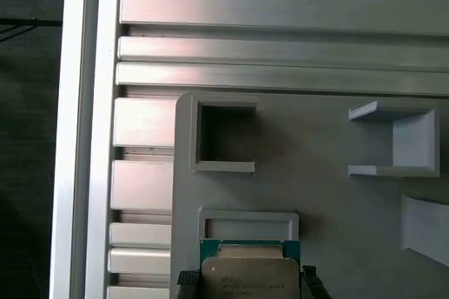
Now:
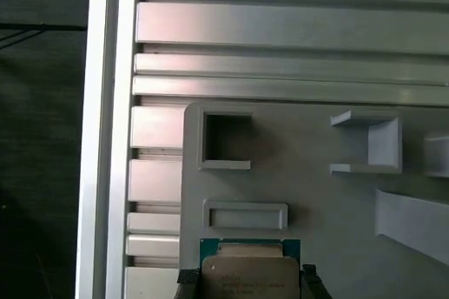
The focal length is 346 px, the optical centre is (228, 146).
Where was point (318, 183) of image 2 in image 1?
[333, 188]
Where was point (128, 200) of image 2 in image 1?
[110, 208]
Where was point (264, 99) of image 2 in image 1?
[269, 89]
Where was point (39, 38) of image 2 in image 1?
[32, 35]
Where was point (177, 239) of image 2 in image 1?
[168, 253]
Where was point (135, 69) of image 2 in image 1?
[119, 54]
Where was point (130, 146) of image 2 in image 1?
[113, 144]
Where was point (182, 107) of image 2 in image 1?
[174, 98]
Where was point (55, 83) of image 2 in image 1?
[48, 81]
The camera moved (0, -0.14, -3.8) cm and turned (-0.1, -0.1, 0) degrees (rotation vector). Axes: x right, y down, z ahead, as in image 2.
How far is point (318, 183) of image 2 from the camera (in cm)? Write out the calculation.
In image 1: (333, 188)
Lens distortion: small
Without the rotation = (333, 188) rotated by (0.1, 0.1, 0) degrees = (334, 187)
Disparity in x = 334 − 318 = 16 px
Pixels from centre = 334 − 228 = 106 px
Depth = (focal length × move right − pixels from centre × move ahead) ÷ disparity = (346 × 0 − 106 × (-3.8)) ÷ 16 = (0 − (-402.8)) ÷ 16 = 402.8 ÷ 16 = 25.2 cm
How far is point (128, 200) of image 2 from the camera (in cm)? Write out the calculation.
In image 1: (110, 208)
Lens distortion: small
Without the rotation = (110, 208) rotated by (0.1, 0.1, 0) degrees = (111, 207)
Disparity in x = 111 − 128 = -17 px
Pixels from centre = 111 − 228 = -117 px
Depth = (focal length × move right − pixels from centre × move ahead) ÷ disparity = (346 × 0 − (-117) × (-3.8)) ÷ (-17) = (0 − 444.6) ÷ (-17) = -444.6 ÷ (-17) = 26.2 cm
